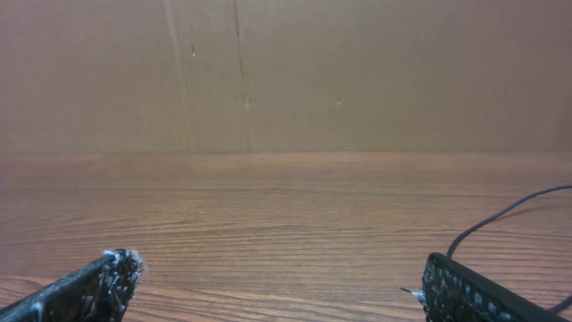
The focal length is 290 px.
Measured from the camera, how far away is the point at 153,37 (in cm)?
59.1

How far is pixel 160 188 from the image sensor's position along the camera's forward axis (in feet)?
1.768

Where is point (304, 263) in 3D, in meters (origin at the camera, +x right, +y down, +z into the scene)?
(0.025, 0.124, 0.344)

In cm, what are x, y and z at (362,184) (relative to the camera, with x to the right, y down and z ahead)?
(13.6, 4.4, 49.8)

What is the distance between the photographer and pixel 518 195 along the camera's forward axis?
0.437 metres

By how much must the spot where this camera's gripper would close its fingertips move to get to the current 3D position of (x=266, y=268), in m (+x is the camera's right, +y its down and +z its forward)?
(-0.019, 0.094, 0.246)

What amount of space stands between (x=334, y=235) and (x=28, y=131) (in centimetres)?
81.8

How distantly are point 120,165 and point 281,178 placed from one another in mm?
377

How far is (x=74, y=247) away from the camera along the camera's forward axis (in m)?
0.400

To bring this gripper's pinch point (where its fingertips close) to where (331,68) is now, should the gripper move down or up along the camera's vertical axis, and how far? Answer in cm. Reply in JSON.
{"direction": "up", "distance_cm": 21.2}

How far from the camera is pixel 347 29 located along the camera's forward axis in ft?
1.752

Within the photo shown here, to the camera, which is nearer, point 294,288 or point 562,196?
point 294,288

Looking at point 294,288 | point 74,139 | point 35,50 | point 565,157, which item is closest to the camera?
point 294,288

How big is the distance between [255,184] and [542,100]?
0.555 meters

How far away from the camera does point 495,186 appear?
0.464 m

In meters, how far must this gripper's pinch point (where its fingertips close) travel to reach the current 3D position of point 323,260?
0.270

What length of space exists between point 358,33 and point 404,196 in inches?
12.02

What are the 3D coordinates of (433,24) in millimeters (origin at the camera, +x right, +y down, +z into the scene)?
(266, -239, 511)

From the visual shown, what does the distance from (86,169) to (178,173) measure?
23.4 cm

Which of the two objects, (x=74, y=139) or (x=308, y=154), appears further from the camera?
(x=74, y=139)

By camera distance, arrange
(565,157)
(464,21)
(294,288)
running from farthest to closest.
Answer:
(565,157) > (464,21) > (294,288)

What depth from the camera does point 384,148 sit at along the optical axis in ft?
2.015

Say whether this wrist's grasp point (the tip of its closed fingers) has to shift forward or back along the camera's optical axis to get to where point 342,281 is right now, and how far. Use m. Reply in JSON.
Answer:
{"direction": "forward", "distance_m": 0.222}

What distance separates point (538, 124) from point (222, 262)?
0.628 m

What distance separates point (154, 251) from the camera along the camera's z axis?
381 mm

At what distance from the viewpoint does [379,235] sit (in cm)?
37.9
